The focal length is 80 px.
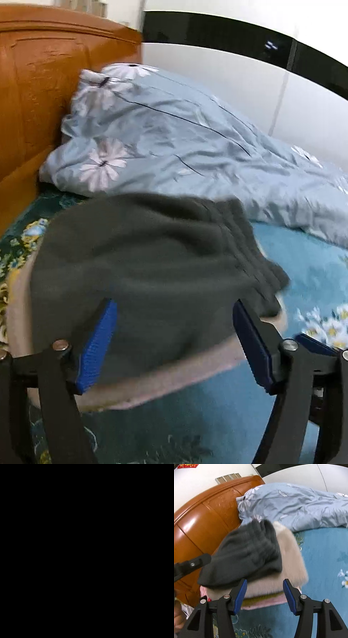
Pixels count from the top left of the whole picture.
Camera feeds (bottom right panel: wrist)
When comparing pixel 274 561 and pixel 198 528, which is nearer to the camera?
pixel 274 561

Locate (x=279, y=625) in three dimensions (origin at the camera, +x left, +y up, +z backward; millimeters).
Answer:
(-59, -241, -186)

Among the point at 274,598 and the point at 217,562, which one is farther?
the point at 274,598

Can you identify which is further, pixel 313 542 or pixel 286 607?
pixel 313 542

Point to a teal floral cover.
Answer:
(337, 557)

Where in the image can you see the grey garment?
[246,556]

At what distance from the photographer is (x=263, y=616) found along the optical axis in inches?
9.18

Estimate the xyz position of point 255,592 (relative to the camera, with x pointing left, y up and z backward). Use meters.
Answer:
(0.011, -0.090, -0.167)

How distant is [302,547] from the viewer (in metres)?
0.36

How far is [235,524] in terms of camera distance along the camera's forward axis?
0.69 meters

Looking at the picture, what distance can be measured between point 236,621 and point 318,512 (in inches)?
27.28

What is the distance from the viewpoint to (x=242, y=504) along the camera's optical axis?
23.78 inches

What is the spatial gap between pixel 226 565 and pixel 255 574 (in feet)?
0.19

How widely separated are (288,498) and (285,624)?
678 mm

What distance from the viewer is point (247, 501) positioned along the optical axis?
583 millimetres

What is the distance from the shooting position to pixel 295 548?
18.1cm

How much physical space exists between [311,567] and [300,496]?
485 mm

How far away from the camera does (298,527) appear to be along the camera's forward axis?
0.43 metres

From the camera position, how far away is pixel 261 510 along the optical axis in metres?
0.57
